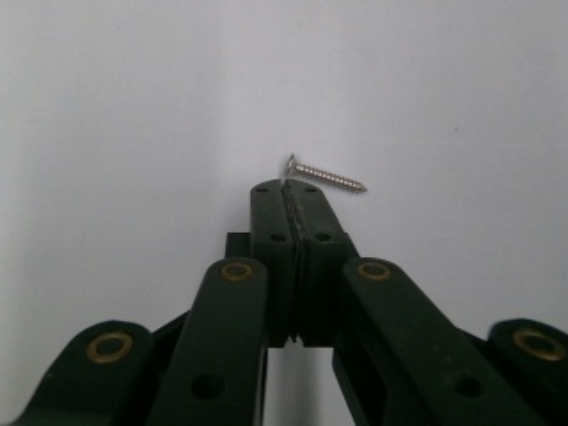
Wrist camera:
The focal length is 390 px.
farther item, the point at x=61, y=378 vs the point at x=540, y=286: The point at x=540, y=286.
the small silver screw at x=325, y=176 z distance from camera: 114 mm.
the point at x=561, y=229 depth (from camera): 118 mm.
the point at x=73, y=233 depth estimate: 106 mm.
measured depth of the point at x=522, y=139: 122 mm.
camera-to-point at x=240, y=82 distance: 118 mm.
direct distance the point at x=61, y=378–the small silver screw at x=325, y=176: 84 mm.
